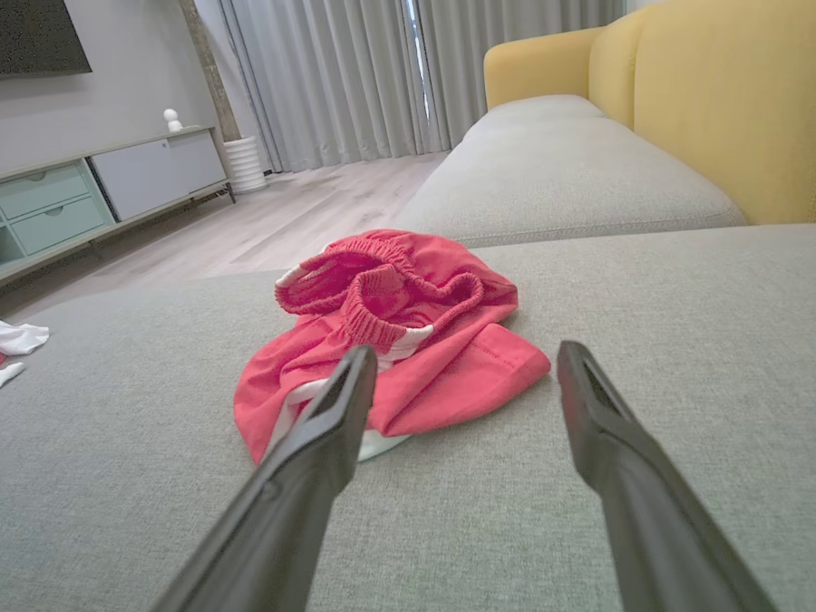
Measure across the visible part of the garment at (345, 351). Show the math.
Actual span ≈ 19.2 cm
Opposite edges: (236, 391), (515, 290)
Span in the image = √((515 - 236)² + (391 - 290)²) = 297 px
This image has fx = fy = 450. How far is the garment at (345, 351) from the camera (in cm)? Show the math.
Depth = focal length × actual span / span in the image = 450 × 19.2 / 297 = 29.1 cm
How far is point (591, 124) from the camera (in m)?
1.31
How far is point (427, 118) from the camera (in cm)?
362.3
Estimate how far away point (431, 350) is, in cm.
24.4
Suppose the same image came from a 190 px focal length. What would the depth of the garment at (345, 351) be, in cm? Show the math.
Depth = focal length × actual span / span in the image = 190 × 19.2 / 297 = 12.3 cm
